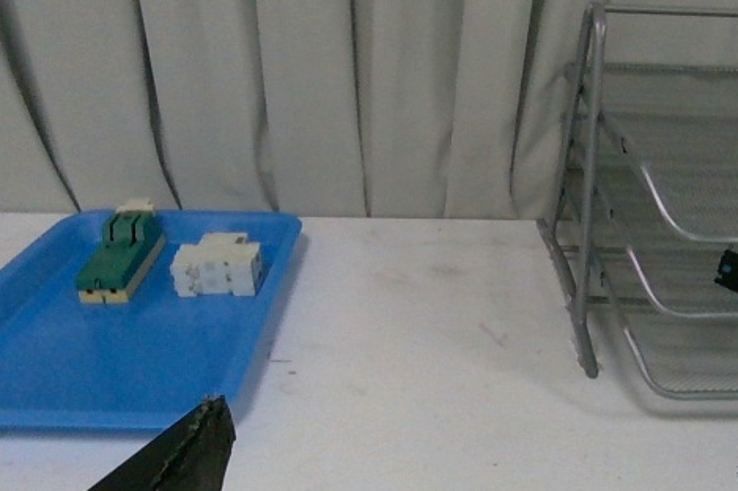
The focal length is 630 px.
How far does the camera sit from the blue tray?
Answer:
54.7 cm
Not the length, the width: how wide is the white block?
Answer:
8.5 cm
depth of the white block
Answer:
59.2 cm
